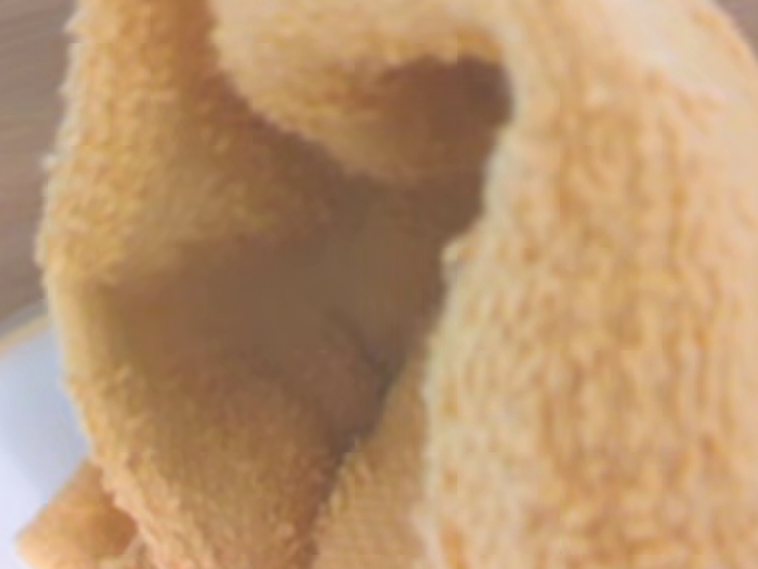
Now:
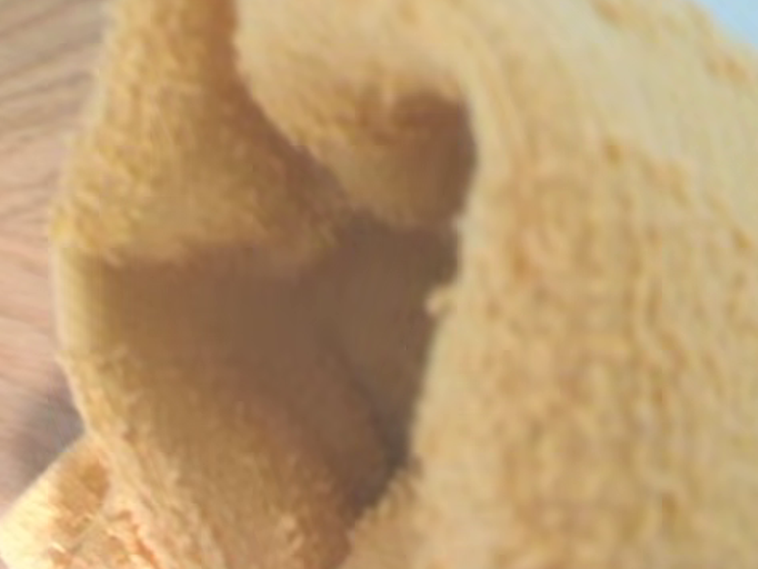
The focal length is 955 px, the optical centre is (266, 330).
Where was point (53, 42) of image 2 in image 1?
out of view
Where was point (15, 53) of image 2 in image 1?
out of view
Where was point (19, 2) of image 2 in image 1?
out of view
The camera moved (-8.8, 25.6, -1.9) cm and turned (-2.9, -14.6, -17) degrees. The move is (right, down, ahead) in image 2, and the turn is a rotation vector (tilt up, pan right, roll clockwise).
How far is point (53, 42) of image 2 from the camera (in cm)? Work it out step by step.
Match in image 1: out of view, so can't triangulate
Estimated depth ≈ 18.1 cm
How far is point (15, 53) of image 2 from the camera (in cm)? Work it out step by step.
Match in image 1: out of view, so can't triangulate
Estimated depth ≈ 18.2 cm
